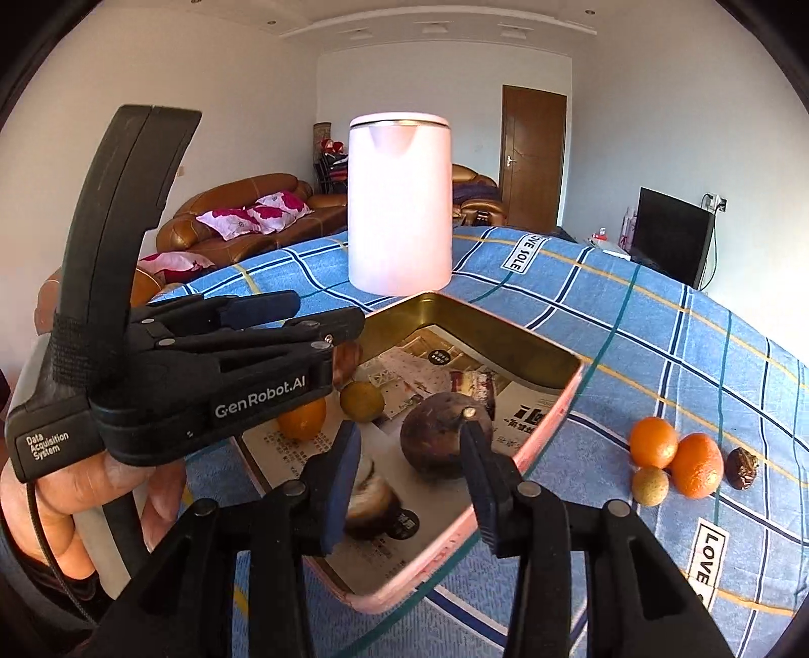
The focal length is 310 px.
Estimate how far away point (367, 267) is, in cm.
36.0
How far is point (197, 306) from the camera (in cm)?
13.7
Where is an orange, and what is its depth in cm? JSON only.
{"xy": [653, 439], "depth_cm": 15.0}
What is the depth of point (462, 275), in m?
0.41
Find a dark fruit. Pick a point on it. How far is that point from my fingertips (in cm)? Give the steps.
Where the fingertips would meet: pixel (410, 434), depth ≈ 12.9 cm
Dark fruit: pixel (431, 439), depth ≈ 14.7 cm
Forward = object depth − fingertip depth = 14.7 − 12.9 = 1.8 cm
Right of the fingertips ≈ 1.0 cm
Down from the fingertips ≈ 0.8 cm
Total distance = √(forward² + right² + down²) = √(1.8² + 1.0² + 0.8²) = 2.2 cm
